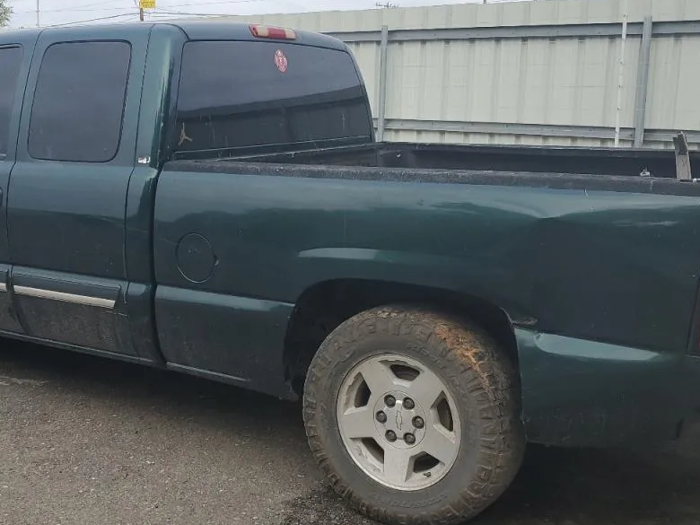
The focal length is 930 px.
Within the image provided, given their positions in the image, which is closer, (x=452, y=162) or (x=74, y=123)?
(x=74, y=123)

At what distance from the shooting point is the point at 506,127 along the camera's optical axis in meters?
10.6

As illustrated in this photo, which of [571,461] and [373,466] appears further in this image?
[571,461]

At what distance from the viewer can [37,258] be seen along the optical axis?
14.3 feet

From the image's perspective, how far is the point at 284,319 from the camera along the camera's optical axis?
12.1 feet

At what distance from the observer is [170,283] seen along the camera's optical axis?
396 cm

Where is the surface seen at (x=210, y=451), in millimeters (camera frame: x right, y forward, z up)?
(-641, 4222, -870)

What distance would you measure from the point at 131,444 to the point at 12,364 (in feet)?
5.21

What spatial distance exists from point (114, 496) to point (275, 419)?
1.17 meters

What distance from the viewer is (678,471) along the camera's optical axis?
4.13 meters

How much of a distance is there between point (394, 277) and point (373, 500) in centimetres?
86

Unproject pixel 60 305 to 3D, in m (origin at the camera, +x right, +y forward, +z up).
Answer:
(-1.36, 4.32, -0.20)

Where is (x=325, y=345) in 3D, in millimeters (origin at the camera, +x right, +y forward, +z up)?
(-96, 3583, -322)

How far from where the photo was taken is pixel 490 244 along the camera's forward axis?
10.4 feet

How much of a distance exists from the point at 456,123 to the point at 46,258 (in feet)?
24.1

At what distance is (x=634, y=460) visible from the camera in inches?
169

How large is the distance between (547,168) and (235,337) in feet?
6.58

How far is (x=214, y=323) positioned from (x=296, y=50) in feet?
5.60

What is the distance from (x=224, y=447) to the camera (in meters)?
4.28

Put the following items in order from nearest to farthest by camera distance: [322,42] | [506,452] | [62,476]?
[506,452] < [62,476] < [322,42]

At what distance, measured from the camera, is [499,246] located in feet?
10.4

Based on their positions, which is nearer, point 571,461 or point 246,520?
point 246,520

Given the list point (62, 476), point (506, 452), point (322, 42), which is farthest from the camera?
point (322, 42)
